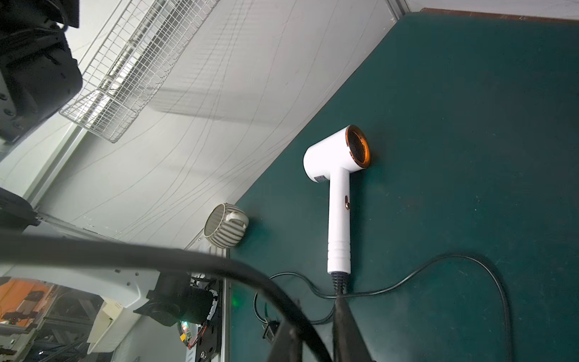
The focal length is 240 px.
Pixel (90, 9): less than 90 cm from camera? Answer in JSON. -> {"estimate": true}
So how far away from us is pixel (501, 172) in this picture, in centimetres? Answer in JSON. -> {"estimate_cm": 27.0}
What's the camera's distance to pixel (112, 81), in centimetres? Answer in JSON. -> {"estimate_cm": 56.2}
Estimate how far from the lens pixel (142, 228) is. In centimetres, please. Answer in JSON. -> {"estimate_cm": 78.6}
Which has more distance from the camera: pixel (516, 294) or pixel (372, 287)? Answer in JSON. -> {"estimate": "pixel (372, 287)"}
how far away is pixel (568, 258) from the camera in this shot
In centimetres, please. Answer in JSON. -> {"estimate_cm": 19.6}
